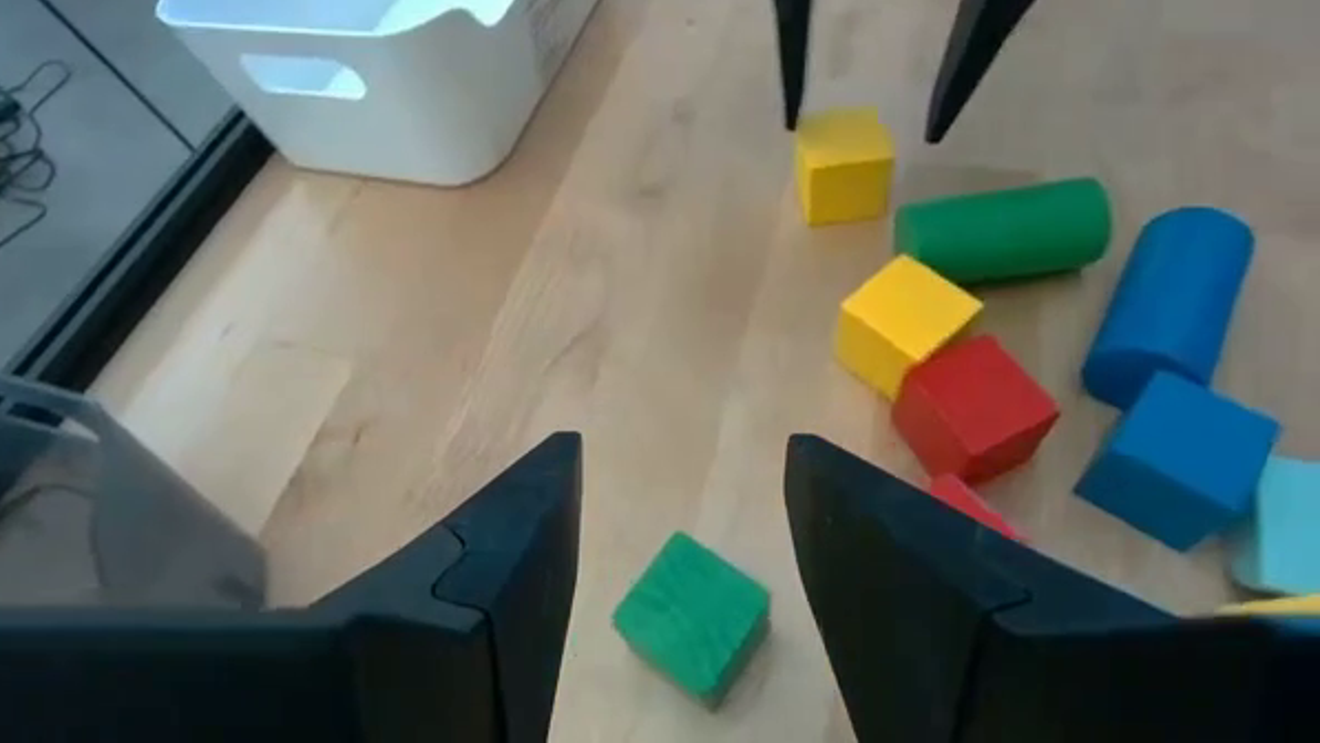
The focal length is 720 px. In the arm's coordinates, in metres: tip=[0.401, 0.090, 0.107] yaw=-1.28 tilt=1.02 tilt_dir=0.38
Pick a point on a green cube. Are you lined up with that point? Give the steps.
Green cube: at (690, 611)
Spot straight below the gripper: (709, 633)
Gap right in the picture ≈ -0.004 m
Gap up in the picture ≈ 0.005 m
Picture right, in the arm's axes = (cos(yaw), sin(yaw)) = (cos(-1.28), sin(-1.28)) = (0.287, -0.958)
Picture up, in the arm's axes = (-sin(yaw), cos(yaw)) = (0.958, 0.287)
Move = gap right × picture right + gap up × picture up = -0.004 × (0.287, -0.958) + 0.005 × (0.958, 0.287) = (0.004, 0.005) m
Target = tip + move = (0.401, 0.090) + (0.004, 0.005) = (0.405, 0.095) m
Distance to move = √(0.004² + 0.005²) = 0.006 m
Lined up (within 0.02 m)? 0.006 < 0.02, so yes
